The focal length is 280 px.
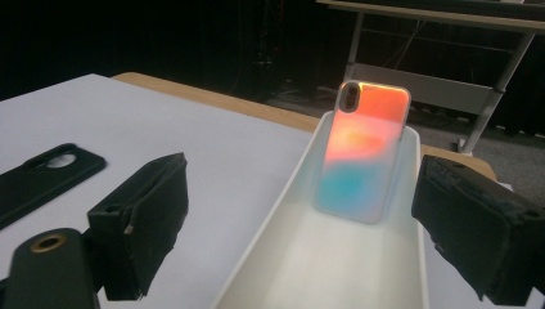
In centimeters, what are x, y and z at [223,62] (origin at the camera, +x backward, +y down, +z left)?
(-156.7, -51.1, 27.4)

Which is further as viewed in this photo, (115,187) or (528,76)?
(528,76)

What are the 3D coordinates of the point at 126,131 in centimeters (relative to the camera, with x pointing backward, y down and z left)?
(-43.2, -3.3, 22.5)

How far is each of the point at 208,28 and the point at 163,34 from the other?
243 mm

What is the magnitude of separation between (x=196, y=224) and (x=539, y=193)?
69.80 inches

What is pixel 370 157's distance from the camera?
0.956 feet

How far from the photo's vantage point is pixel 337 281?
24.3 centimetres

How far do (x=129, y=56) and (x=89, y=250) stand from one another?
167.3 centimetres

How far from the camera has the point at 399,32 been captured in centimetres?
162.6

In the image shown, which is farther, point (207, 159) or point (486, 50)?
point (486, 50)

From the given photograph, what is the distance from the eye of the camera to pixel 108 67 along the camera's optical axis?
4.531 ft

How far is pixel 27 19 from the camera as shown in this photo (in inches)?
39.83

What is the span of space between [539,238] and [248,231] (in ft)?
0.81

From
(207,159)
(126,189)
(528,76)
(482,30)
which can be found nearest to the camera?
(126,189)

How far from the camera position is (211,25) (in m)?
1.45

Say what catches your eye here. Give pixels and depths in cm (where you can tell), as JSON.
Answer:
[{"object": "black case", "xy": [45, 177], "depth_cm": 32.0}, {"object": "long white tray", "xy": [283, 213]}, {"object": "iridescent phone case", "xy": [363, 155], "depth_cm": 29.3}]

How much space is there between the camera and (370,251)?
0.889ft

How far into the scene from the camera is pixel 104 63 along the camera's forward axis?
1356 mm
